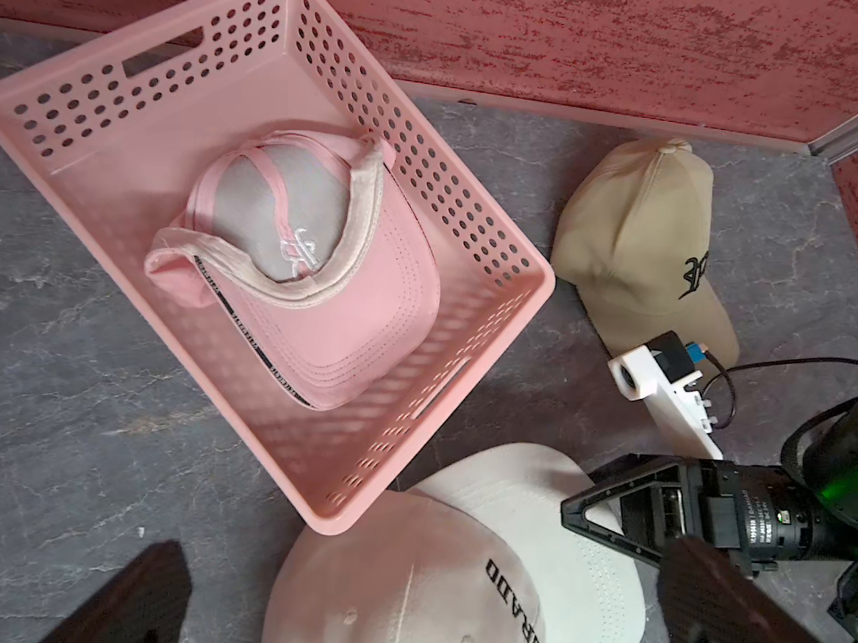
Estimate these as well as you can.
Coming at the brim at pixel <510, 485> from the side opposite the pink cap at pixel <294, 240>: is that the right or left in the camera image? Right.
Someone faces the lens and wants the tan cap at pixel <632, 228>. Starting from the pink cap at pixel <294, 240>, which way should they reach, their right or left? Left.
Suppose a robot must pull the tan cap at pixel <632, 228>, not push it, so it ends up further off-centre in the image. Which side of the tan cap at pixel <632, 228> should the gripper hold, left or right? Right.
